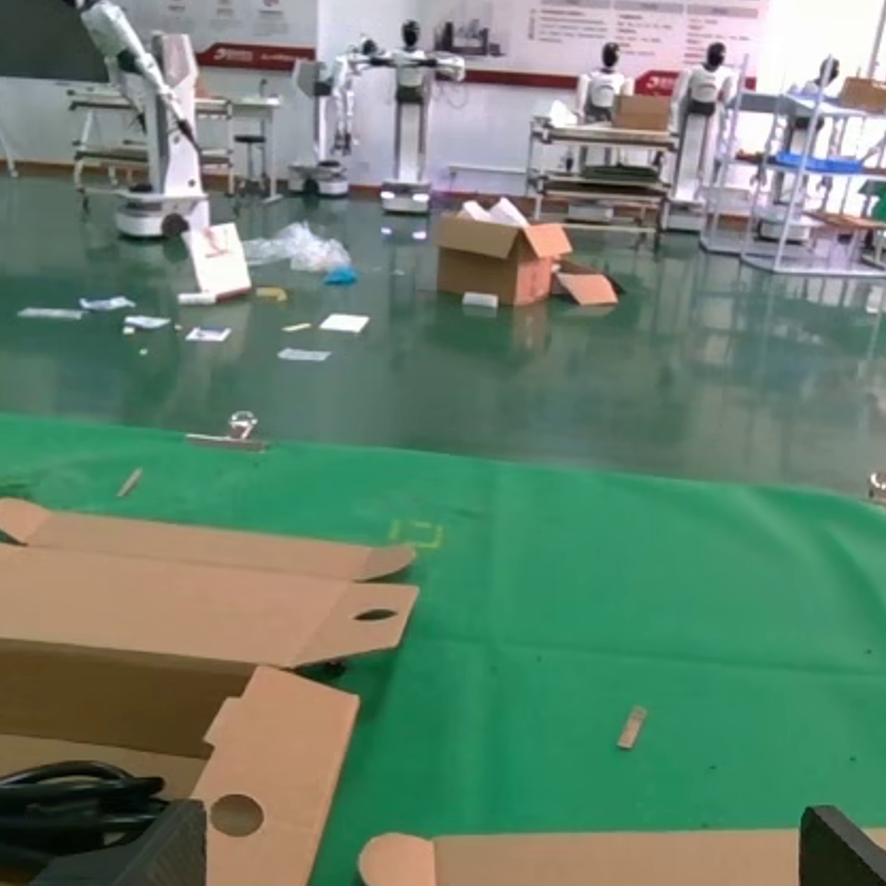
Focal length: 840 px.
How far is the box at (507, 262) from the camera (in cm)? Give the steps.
Physical span ≈ 57.2 cm
Edges: (439, 256), (551, 266)
Span in pixels = sqrt((551 - 439)^2 + (266 - 256)^2) = 112 px
Depth = focal length * physical span / span in pixels = 840 * 57.2 / 112 = 429.0 cm
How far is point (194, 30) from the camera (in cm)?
548.5
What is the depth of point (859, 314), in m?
4.318
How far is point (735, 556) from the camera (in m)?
0.628
